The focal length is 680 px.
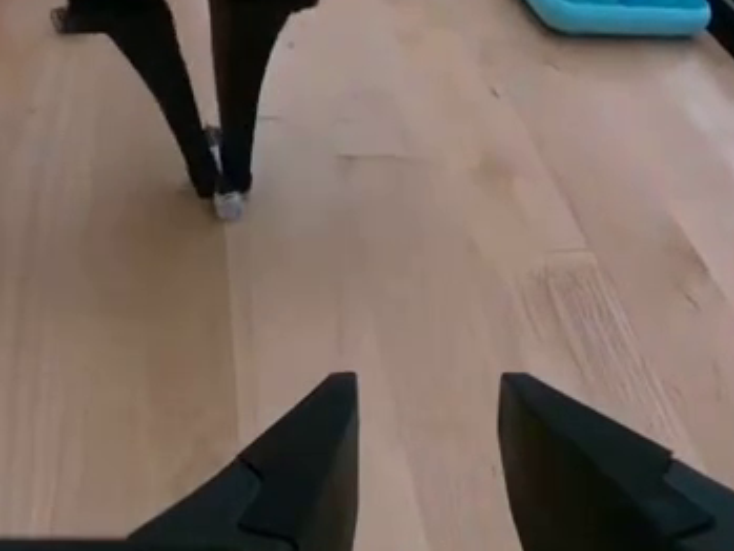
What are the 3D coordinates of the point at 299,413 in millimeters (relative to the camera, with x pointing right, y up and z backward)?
(-9, -18, -88)

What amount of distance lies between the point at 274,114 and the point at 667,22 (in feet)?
0.782

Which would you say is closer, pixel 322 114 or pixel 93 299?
pixel 93 299

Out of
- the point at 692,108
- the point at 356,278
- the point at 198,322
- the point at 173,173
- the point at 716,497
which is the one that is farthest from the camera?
the point at 692,108

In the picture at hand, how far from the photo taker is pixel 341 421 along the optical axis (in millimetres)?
85

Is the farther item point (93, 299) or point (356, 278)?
point (356, 278)

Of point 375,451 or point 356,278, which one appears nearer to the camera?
point 375,451

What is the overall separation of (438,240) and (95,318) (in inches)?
4.82

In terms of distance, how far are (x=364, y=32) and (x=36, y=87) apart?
0.527 feet

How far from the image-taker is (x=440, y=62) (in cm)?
34.2

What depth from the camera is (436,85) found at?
328 millimetres

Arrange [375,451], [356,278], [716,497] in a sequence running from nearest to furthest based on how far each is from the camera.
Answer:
1. [716,497]
2. [375,451]
3. [356,278]

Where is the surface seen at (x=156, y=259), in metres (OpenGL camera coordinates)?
(-0.070, 0.005, -0.228)

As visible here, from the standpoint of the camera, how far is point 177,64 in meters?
0.224

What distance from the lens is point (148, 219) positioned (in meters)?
0.239

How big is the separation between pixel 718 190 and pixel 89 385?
0.894ft

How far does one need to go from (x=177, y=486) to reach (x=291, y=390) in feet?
0.140

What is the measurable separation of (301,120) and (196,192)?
0.066m

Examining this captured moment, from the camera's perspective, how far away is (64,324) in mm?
205

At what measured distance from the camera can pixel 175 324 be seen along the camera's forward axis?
0.211 meters

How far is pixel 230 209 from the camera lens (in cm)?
24.5

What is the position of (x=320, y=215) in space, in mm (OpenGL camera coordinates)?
(-17, 22, -255)

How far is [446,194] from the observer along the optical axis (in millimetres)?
275
